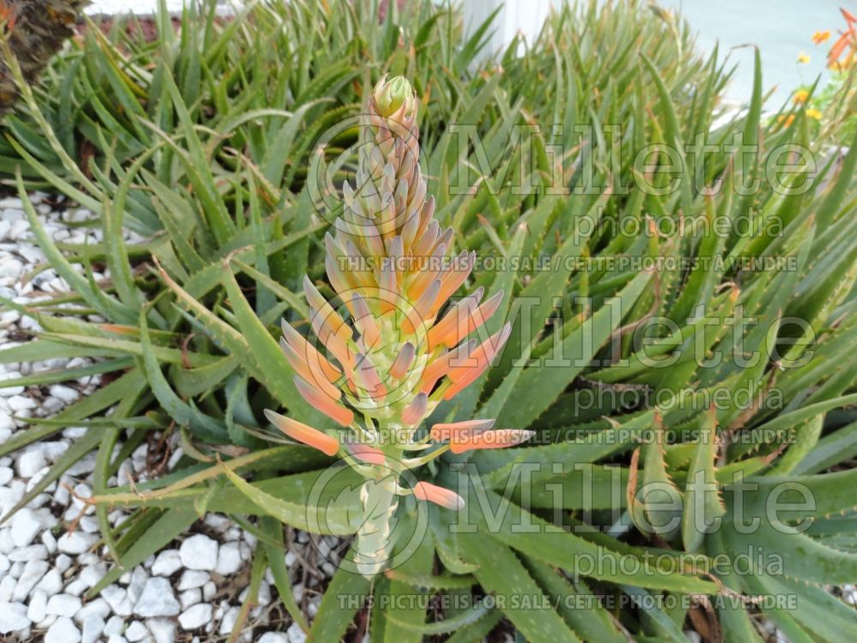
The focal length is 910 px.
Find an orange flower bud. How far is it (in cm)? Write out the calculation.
Position in the image: (488, 440)
Edge pixels: (449, 445), (534, 434)
Size in the image = √((534 − 449)² + (445 − 434)²) = 86 px
Real size ≈ 3.2 cm
Distance = focal length × real size / size in the image = 910 × 3.2 / 86 = 33.9 cm
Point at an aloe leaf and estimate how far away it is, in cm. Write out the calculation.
Position in the image: (570, 351)
Edge pixels: (505, 425), (649, 274)
Size in the image = √((649 − 505)² + (425 − 274)²) = 209 px
Real size ≈ 12.0 cm
Distance = focal length × real size / size in the image = 910 × 12.0 / 209 = 52.2 cm
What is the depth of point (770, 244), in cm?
65.0
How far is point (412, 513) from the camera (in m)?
0.50
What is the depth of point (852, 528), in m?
0.50
